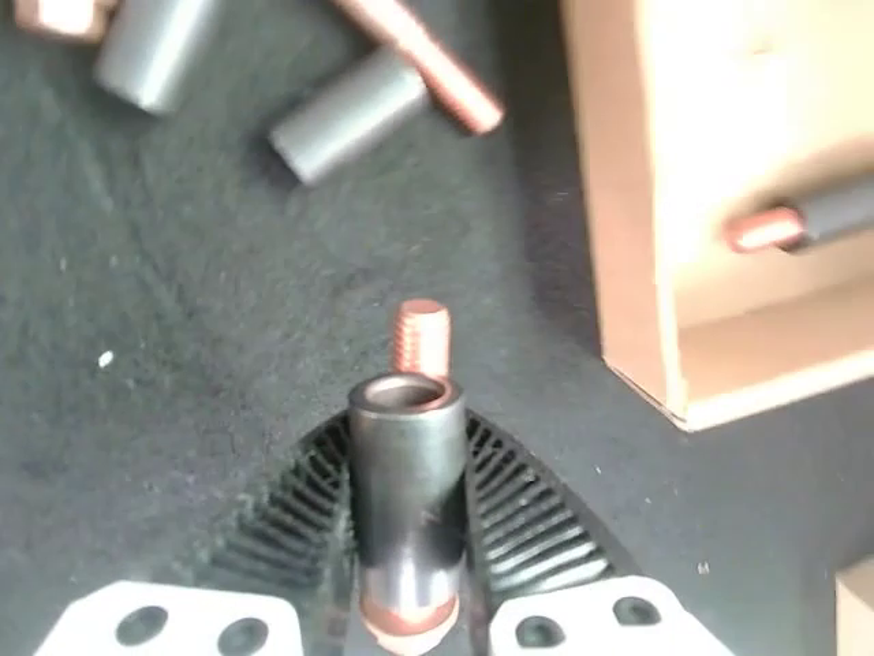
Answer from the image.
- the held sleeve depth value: 10 centimeters.
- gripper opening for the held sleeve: 2 centimeters.
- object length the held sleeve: 4 centimeters.
